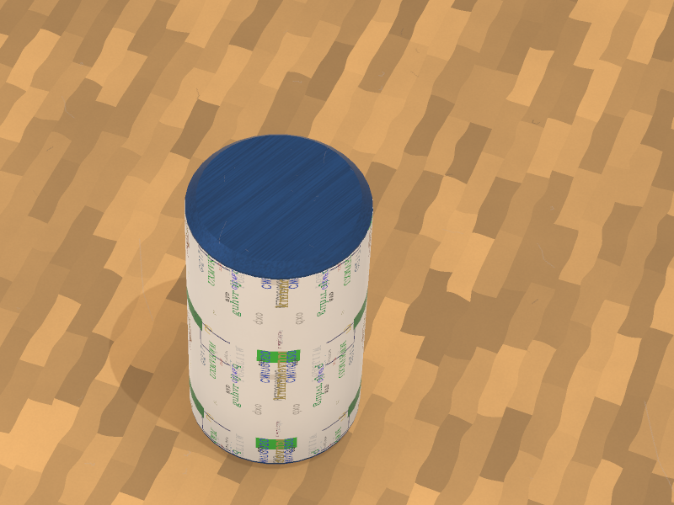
[INFO] pixel (638, 263) distance to camera: 94.9 cm
[INFO] pixel (345, 315)–the can located at (276, 295) distance: 3.6 cm
[INFO] pixel (224, 232) depth (from camera): 79.4 cm
[INFO] pixel (264, 153) distance to camera: 81.7 cm
[INFO] the can located at (276, 295) depth (from camera): 79.5 cm
[INFO] 3D dist pixel (318, 156) to pixel (410, 90): 19.6 cm
[INFO] 3D distance between pixel (224, 232) and pixel (275, 385): 7.1 cm
